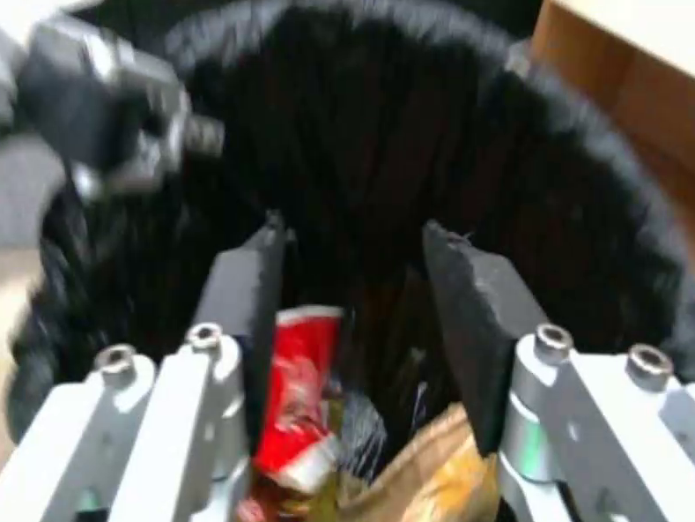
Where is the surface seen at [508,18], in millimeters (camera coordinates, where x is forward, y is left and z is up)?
(814, -303, 344)

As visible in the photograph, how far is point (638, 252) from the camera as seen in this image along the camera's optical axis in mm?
194

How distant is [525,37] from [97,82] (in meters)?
0.88

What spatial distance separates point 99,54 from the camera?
5.90 inches

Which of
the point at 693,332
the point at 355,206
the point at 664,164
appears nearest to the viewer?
the point at 693,332

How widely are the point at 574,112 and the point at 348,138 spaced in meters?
0.12

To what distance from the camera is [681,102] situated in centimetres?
84.1

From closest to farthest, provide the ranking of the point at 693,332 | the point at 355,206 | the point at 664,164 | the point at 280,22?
the point at 693,332
the point at 280,22
the point at 355,206
the point at 664,164

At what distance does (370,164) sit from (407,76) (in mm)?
47

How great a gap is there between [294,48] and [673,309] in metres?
0.20

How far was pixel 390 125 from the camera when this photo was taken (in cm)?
26.2

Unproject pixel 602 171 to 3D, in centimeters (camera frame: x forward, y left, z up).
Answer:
(20.7, -12.0, 3.2)

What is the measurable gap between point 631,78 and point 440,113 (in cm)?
87.5

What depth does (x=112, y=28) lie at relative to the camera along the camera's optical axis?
0.53 meters

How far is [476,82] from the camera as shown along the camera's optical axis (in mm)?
242

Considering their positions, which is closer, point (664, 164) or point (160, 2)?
point (160, 2)

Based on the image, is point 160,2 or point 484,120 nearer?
point 484,120

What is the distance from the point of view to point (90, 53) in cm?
15.0

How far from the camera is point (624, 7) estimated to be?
0.65 metres

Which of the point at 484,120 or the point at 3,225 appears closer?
the point at 484,120

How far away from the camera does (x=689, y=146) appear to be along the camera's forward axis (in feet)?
2.76

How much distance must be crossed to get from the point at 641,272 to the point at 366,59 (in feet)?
0.52

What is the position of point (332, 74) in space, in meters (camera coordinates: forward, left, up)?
(0.246, 0.009, 0.081)
